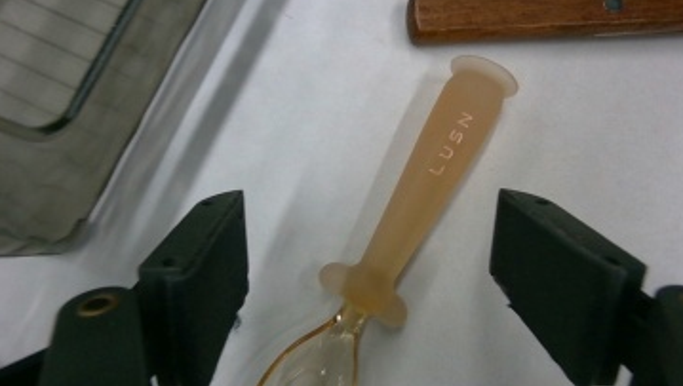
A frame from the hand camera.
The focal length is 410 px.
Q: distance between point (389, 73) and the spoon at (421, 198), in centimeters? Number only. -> 4.3
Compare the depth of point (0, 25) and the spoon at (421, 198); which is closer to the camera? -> point (0, 25)
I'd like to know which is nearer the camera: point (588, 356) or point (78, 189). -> point (588, 356)
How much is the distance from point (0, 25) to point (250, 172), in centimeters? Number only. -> 7.0
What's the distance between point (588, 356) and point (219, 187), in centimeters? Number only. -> 10.5
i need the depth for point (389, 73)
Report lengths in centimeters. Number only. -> 13.5
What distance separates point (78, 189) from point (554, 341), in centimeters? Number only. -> 12.4
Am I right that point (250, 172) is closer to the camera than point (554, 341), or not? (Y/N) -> N.
